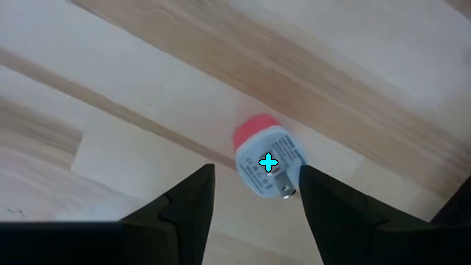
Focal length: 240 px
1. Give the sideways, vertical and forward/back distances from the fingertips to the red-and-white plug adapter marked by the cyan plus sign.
right by 0.4 cm; up by 0.5 cm; forward by 0.3 cm
